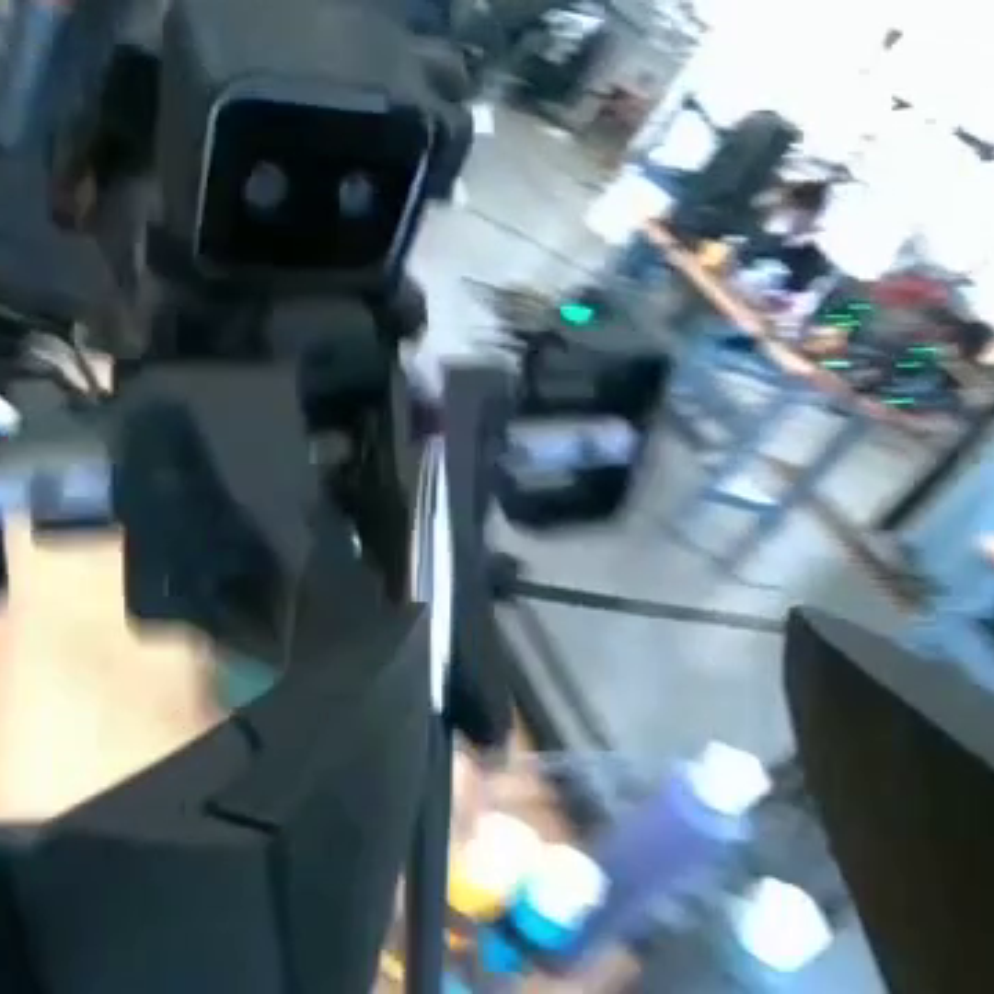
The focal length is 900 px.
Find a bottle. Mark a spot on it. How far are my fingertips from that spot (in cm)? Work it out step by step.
Where the fingertips would meet: at (621, 642), depth ~ 10.9 cm
Bottle: at (683, 829), depth ~ 43.9 cm
Ahead = object depth - fingertip depth = 43.9 - 10.9 = 33.0 cm
Right of the fingertips ~ 6.2 cm
Down from the fingertips ~ 14.8 cm
Straight-line distance = sqrt(ahead**2 + right**2 + down**2) = sqrt(33.0**2 + 6.2**2 + 14.8**2) = 36.7 cm
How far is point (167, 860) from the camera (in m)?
0.046
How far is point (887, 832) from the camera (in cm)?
8.2
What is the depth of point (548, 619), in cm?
248.6
